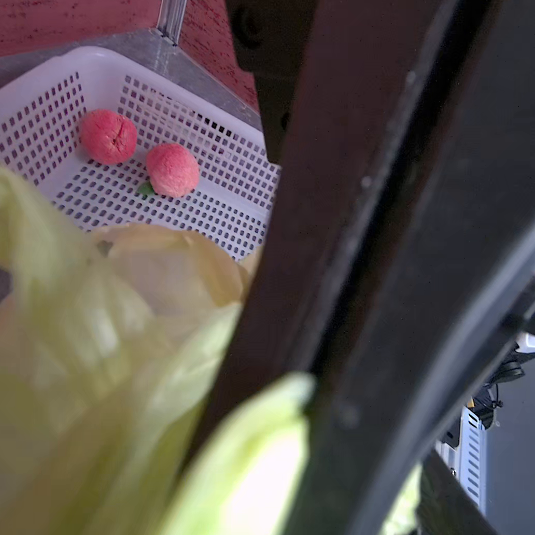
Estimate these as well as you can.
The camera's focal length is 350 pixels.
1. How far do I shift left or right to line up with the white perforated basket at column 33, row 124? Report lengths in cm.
Left 28.5 centimeters
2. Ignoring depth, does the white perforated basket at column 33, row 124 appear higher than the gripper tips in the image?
Yes
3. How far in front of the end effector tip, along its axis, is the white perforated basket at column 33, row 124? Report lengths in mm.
About 306 millimeters
